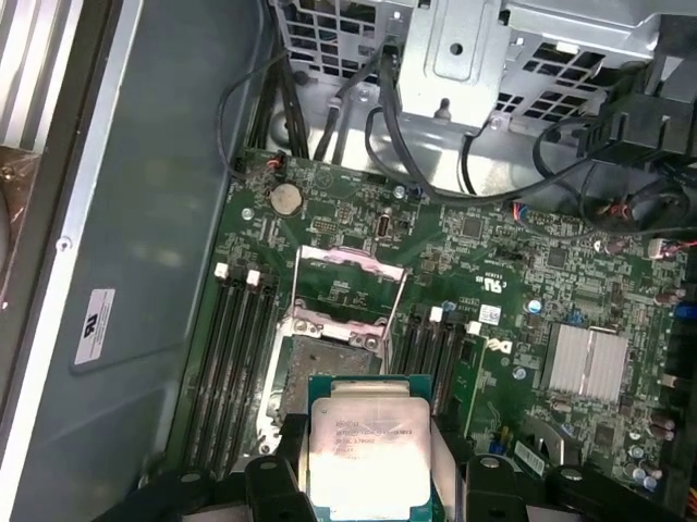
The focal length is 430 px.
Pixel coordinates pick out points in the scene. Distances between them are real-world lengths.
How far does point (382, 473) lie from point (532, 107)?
243 mm

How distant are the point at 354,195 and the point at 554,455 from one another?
0.611 feet

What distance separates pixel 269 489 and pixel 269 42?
287 mm

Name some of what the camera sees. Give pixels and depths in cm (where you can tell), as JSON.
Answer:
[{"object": "ribbed silver heat sink", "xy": [587, 362], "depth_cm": 26.8}, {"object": "cover plate", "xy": [346, 258]}, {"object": "round coin battery", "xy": [285, 197], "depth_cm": 28.0}, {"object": "socket", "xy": [327, 358], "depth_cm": 27.5}]

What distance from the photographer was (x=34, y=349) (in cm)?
13.3

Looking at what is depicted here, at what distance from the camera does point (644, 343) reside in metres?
0.276

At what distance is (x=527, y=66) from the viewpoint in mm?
237

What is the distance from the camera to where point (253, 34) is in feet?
0.908

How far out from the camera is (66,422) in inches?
6.67

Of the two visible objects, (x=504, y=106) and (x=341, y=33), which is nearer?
(x=341, y=33)

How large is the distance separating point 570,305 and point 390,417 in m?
0.182

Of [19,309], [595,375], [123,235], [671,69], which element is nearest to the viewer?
[19,309]

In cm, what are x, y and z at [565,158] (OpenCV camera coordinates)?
(15.4, -7.5, 30.0)

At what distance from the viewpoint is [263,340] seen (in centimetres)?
27.9

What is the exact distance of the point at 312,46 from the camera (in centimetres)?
26.6

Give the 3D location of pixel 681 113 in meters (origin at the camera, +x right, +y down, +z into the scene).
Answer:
(0.166, -0.076, 0.212)

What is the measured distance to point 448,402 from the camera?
10.54 inches
